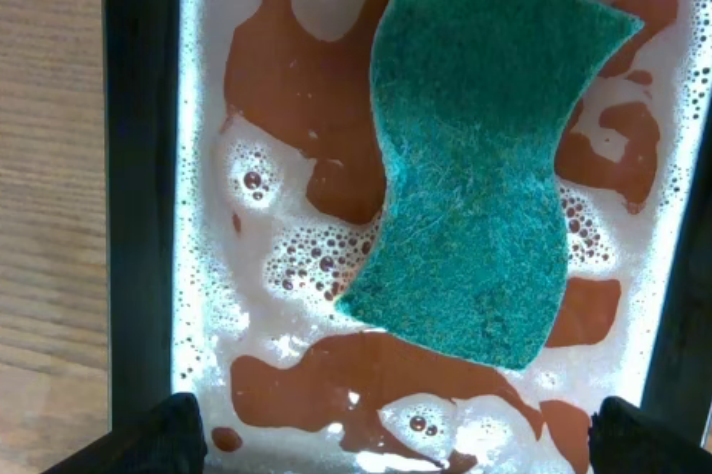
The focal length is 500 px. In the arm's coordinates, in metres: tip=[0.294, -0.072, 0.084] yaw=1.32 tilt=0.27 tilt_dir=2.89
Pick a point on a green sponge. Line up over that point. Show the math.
Green sponge: pixel (494, 45)
Spot straight below the gripper: (395, 315)
Error right in the picture: about 0.027 m
Error up in the picture: about 0.081 m
Picture right, in the arm's axes = (cos(yaw), sin(yaw)) = (cos(1.32), sin(1.32)) = (0.248, 0.969)
Picture up, in the arm's axes = (-sin(yaw), cos(yaw)) = (-0.969, 0.248)
Move = error right * picture right + error up * picture up = 0.027 * (0.248, 0.969) + 0.081 * (-0.969, 0.248) = (-0.072, 0.046) m
Goal = tip + move = (0.294, -0.072) + (-0.072, 0.046) = (0.222, -0.026) m
Distance to move = sqrt((-0.072)^2 + 0.046^2) = 0.085 m
Already lined up (within 0.02 m)? 0.085 >= 0.02, so no
